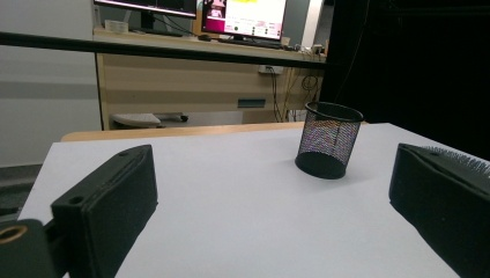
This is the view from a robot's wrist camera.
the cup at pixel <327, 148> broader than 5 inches no
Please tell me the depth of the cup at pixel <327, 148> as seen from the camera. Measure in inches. 14.4 inches, roughly.
